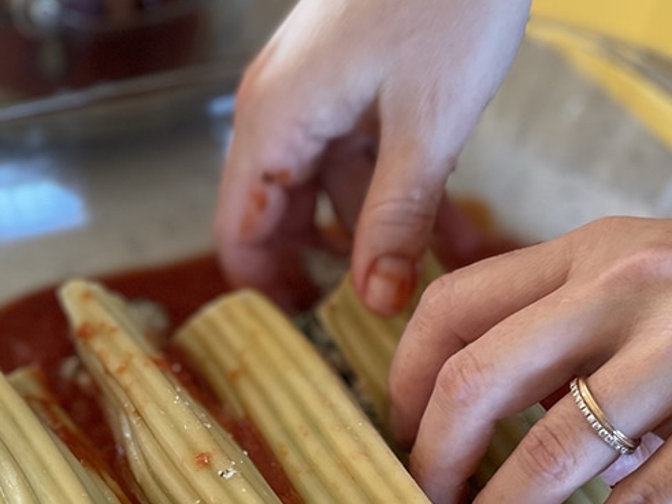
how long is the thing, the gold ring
Maybe 1.8 centimetres.
